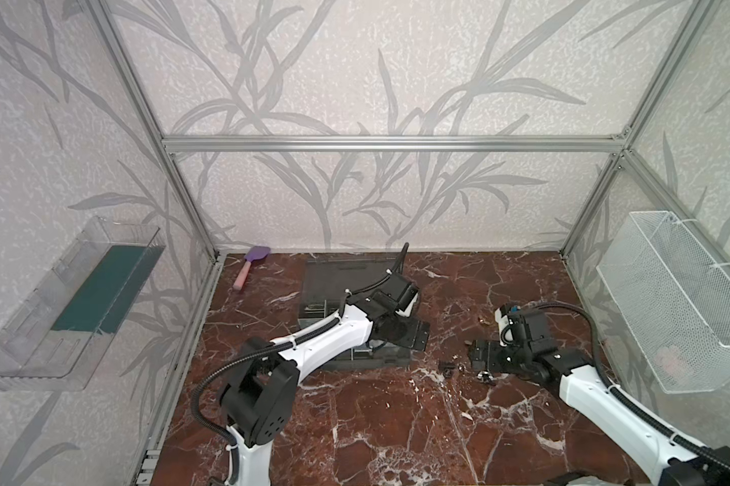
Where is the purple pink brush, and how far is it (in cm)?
(258, 251), 125.5 cm
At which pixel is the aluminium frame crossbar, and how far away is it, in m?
(585, 144), 0.965 m
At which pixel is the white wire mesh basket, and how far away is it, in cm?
(684, 339), 78.7 cm
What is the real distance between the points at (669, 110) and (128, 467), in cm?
149.0
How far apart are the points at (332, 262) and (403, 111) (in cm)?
50.3
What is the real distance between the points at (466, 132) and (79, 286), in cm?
94.2
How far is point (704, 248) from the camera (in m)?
0.735
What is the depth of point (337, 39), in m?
0.804
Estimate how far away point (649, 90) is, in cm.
87.1
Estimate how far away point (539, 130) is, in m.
0.971
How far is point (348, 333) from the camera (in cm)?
59.8
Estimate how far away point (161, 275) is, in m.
1.003
